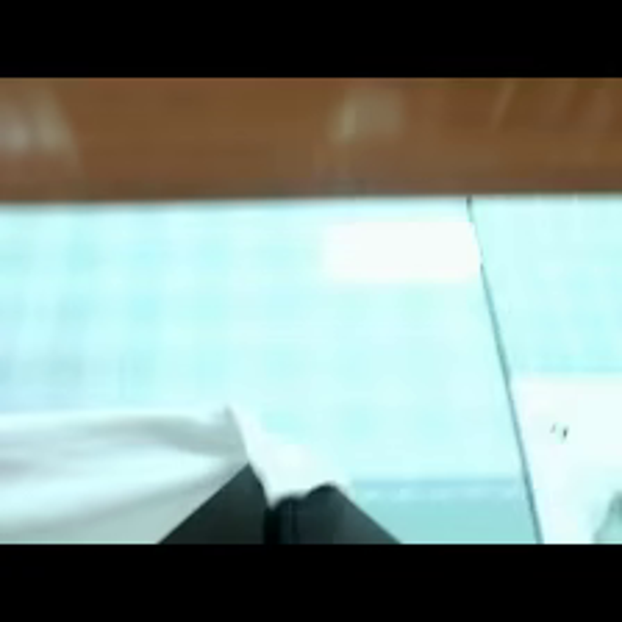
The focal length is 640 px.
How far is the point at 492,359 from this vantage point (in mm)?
690

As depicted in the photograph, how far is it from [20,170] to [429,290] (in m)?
0.522

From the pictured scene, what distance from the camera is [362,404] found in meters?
0.668

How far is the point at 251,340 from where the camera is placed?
703mm

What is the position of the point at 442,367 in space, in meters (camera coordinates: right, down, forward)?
(0.187, 0.023, 0.687)

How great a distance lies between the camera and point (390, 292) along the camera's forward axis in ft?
2.396

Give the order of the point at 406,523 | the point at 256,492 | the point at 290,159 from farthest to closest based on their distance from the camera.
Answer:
the point at 290,159 > the point at 406,523 > the point at 256,492

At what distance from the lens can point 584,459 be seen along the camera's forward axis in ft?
2.092

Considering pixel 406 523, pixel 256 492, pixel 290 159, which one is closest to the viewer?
pixel 256 492

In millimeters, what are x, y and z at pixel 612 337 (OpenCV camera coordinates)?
(376, -10, 702)

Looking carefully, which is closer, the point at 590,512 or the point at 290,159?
the point at 590,512

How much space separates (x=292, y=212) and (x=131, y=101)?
260 mm

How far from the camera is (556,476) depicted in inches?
24.85

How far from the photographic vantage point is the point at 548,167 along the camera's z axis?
2.629 feet

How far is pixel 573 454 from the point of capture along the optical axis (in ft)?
2.100

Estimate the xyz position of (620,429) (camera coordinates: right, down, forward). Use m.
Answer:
(0.357, 0.084, 0.651)

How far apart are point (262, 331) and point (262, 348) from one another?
21 millimetres

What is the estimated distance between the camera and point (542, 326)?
2.319 feet

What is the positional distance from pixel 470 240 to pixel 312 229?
0.617 ft

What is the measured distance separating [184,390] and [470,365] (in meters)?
0.308

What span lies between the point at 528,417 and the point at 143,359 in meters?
0.411

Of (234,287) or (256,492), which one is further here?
(234,287)

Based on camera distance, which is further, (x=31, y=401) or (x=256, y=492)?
(x=31, y=401)
